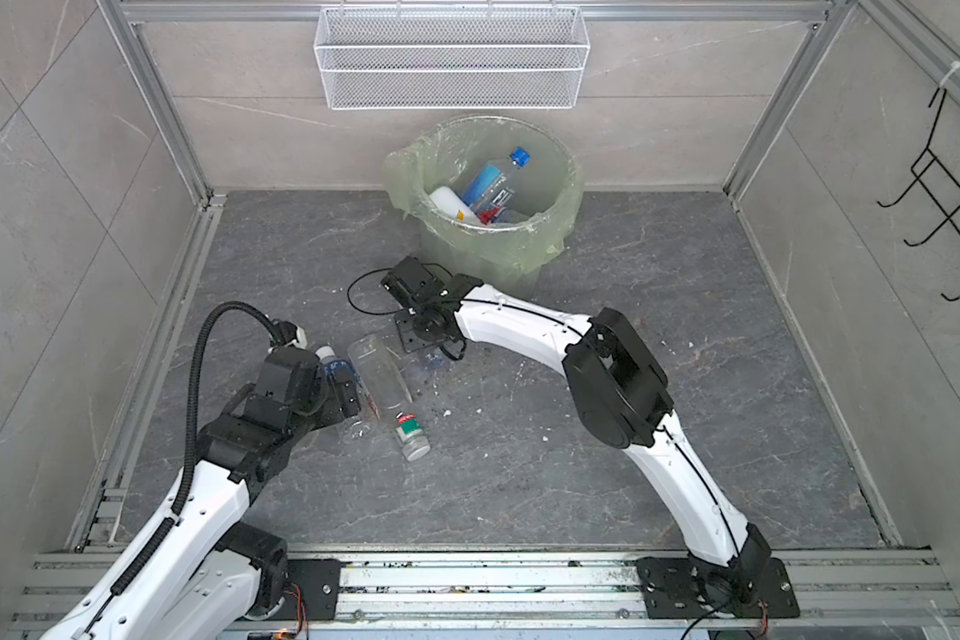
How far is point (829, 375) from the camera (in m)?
1.004
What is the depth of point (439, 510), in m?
0.821
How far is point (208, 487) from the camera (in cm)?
52.4
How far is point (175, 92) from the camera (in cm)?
108.0
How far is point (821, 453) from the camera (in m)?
0.876
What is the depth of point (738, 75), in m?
1.044
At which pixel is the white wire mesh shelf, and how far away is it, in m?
(365, 65), 0.952 m
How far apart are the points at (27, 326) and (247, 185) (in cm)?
56.3
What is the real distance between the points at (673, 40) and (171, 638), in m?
1.093
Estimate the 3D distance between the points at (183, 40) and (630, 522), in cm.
107.2
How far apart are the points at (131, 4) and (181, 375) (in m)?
0.627
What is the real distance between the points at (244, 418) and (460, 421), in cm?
39.1
